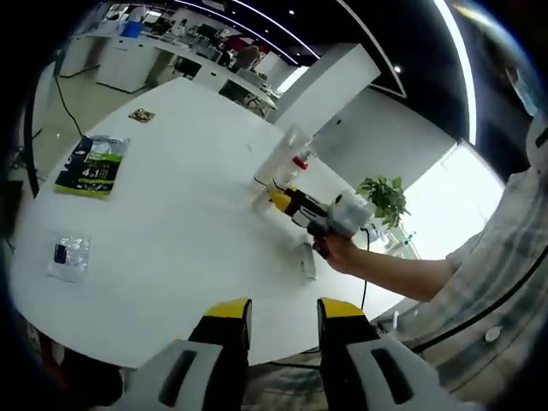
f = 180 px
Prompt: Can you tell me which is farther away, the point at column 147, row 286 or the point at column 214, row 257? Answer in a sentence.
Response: Looking at the point at column 147, row 286 and the point at column 214, row 257, the one further back is the point at column 214, row 257.

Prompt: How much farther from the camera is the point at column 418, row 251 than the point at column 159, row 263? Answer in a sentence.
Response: The depth of the point at column 418, row 251 exceeds that of the point at column 159, row 263 by 1618 mm.

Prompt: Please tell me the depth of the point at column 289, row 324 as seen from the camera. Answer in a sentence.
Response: The depth at the point at column 289, row 324 is 256 mm.

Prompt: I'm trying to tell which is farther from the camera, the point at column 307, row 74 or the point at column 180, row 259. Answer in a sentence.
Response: Of the point at column 307, row 74 and the point at column 180, row 259, the camera is farther from the point at column 307, row 74.

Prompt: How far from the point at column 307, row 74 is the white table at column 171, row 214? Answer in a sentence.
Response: Measured in 3D, the distance from the white table at column 171, row 214 to the point at column 307, row 74 is 3120 mm.

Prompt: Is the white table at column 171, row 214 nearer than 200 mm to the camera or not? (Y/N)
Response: N

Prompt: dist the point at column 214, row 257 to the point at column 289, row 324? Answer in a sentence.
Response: The 3D distance between the point at column 214, row 257 and the point at column 289, row 324 comes to 160 mm.

